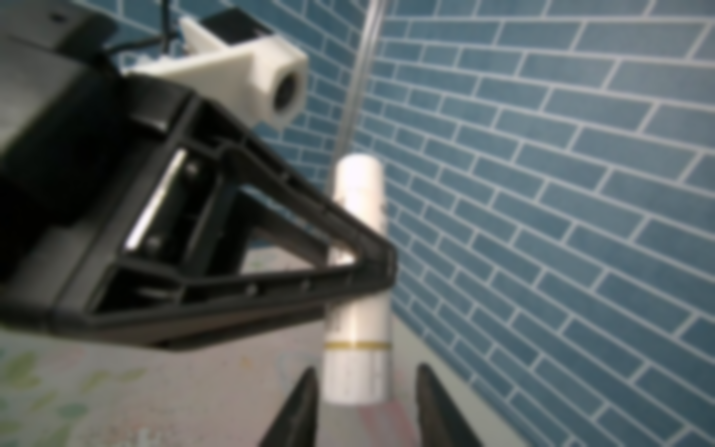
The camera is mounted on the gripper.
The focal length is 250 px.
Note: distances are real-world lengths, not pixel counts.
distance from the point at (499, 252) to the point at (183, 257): 507mm
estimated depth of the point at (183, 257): 64mm
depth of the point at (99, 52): 61mm
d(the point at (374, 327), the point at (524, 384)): 520mm
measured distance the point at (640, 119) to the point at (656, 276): 199mm
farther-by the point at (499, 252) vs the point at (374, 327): 389mm
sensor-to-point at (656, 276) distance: 334mm
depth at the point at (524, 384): 454mm
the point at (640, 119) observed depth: 339mm
